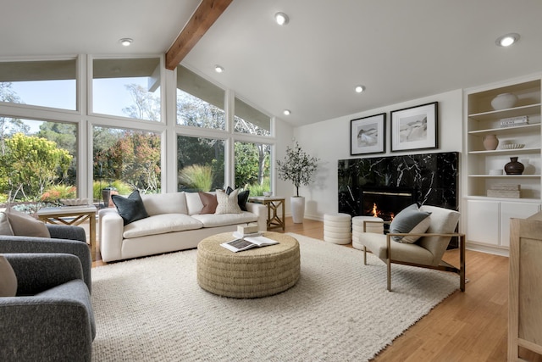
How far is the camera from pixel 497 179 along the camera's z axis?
402 centimetres

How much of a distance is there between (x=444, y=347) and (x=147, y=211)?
377cm

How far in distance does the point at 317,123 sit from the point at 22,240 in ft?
18.3

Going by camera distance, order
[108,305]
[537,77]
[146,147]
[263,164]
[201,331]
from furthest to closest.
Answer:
1. [263,164]
2. [146,147]
3. [537,77]
4. [108,305]
5. [201,331]

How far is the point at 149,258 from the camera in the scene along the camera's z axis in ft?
10.9

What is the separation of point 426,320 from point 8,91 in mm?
5404

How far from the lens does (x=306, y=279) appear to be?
2670 mm

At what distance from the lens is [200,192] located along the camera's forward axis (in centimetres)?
454

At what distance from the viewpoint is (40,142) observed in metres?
3.78

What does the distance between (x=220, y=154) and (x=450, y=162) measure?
163 inches

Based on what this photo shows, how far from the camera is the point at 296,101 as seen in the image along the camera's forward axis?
5582 mm

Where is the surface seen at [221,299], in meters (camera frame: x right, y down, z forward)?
(-0.42, 1.00, 2.26)

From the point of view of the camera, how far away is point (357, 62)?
3.98 meters

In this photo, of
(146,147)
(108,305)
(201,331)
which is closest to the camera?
(201,331)

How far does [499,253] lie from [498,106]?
80.4 inches

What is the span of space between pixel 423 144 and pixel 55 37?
5542mm

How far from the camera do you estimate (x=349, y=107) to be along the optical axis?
17.4ft

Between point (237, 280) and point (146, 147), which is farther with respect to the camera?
point (146, 147)

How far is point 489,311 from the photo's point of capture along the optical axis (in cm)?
209

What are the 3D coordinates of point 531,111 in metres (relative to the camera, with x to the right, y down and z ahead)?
(3.62, -0.97, 3.71)

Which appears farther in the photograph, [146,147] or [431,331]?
[146,147]

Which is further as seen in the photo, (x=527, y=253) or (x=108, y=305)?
(x=108, y=305)

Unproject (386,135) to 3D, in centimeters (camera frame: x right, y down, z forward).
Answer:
(215, -85, 496)
